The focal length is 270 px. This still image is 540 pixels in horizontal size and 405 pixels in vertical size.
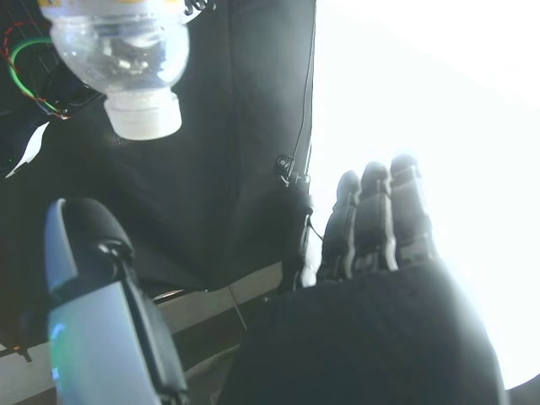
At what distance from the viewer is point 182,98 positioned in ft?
1.836

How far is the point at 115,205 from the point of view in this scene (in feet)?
2.165

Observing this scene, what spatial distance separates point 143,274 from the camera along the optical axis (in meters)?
0.843
